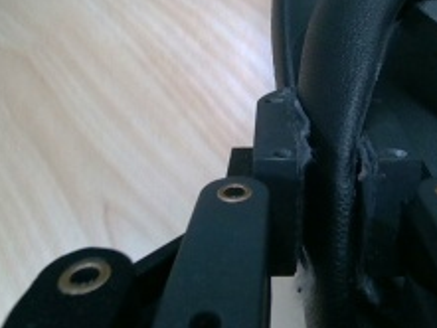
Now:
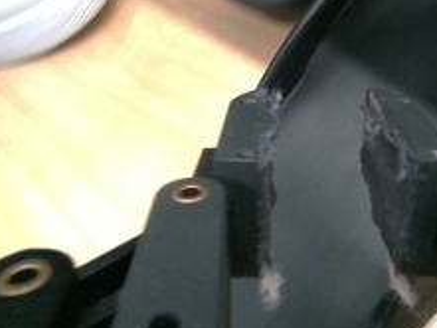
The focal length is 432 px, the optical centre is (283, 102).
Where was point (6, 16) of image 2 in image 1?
out of view
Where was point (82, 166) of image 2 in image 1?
out of view
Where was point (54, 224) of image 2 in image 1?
[114, 27]
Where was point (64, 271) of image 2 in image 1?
on the gripper
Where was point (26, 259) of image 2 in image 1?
on the gripper
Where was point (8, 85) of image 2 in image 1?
out of view
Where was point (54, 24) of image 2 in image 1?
out of view
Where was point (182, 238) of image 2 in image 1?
on the gripper
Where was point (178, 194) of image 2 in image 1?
on the gripper
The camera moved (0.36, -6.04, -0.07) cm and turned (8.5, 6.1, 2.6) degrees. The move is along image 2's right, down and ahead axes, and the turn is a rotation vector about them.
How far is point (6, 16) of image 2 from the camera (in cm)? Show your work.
In image 1: out of view, so can't triangulate
Depth by eye ≈ 25.5 cm
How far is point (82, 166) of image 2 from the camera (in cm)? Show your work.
In image 1: out of view, so can't triangulate
Depth by eye ≈ 22.3 cm
